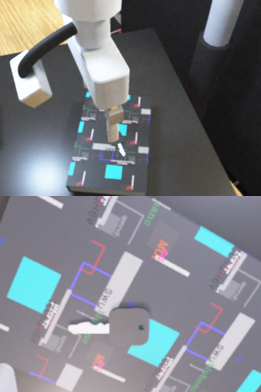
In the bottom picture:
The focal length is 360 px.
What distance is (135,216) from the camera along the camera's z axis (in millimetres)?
221

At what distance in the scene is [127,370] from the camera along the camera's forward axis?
0.823 ft

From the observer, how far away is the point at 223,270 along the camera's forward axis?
232 mm

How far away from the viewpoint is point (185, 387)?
25.7 centimetres

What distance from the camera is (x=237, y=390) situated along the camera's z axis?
10.22 inches

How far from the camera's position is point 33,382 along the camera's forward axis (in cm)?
29.0

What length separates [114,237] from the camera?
0.734 ft

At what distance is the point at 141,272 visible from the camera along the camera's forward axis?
0.756 ft
